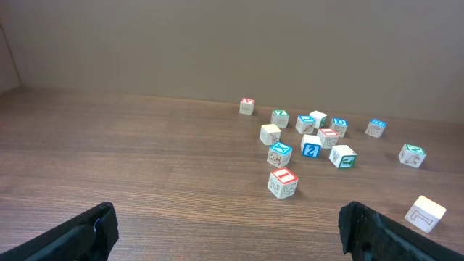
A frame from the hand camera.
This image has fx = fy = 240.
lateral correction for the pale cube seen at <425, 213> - Right.
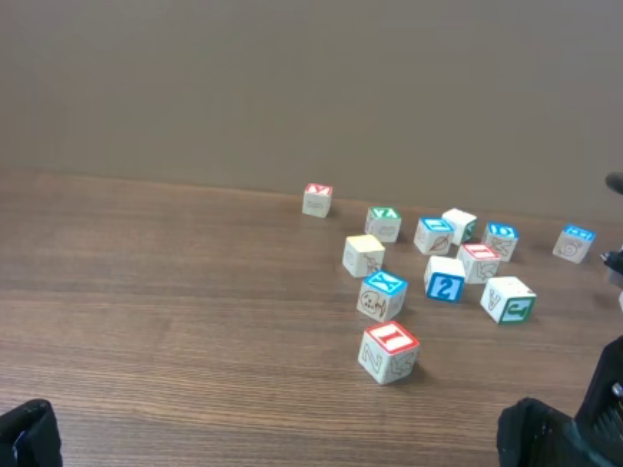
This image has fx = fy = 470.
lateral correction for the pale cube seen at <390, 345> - Right.
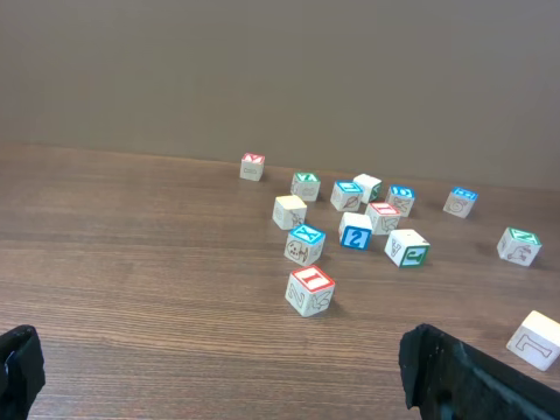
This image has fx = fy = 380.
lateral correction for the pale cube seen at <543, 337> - Right.
